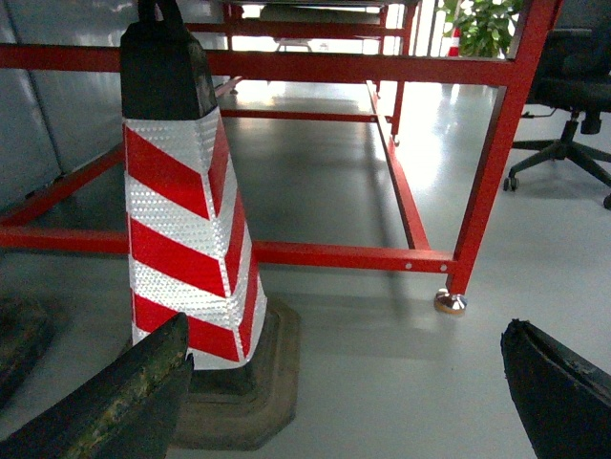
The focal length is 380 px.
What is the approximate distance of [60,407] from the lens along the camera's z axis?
0.227 feet

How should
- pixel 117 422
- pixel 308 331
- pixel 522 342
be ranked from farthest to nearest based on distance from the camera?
1. pixel 308 331
2. pixel 522 342
3. pixel 117 422

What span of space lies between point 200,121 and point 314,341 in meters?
0.53

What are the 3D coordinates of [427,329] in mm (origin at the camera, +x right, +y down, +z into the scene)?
(259, 208, 863)

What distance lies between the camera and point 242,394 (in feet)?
2.20

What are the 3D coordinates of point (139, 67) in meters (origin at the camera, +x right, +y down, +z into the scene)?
(-0.207, -0.204, 0.456)

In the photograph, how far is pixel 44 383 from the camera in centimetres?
72.5

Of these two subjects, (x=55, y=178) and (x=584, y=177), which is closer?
(x=55, y=178)

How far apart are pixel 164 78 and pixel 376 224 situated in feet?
2.92

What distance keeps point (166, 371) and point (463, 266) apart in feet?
2.81

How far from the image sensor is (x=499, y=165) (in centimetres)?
72.2

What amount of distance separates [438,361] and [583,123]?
4.516ft

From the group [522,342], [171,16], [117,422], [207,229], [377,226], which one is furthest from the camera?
[377,226]

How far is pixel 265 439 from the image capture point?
24.98 inches

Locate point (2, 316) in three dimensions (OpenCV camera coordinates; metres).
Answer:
(-0.637, 0.164, 0.781)

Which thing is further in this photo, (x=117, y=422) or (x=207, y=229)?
(x=207, y=229)

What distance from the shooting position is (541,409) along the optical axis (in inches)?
3.33

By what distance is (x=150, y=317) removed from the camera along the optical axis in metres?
0.60

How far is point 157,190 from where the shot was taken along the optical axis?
51.4cm

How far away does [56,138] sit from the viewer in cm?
129.8

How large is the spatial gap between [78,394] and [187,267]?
0.51m

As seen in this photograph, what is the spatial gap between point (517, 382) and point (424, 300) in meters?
0.89

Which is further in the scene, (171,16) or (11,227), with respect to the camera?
(11,227)
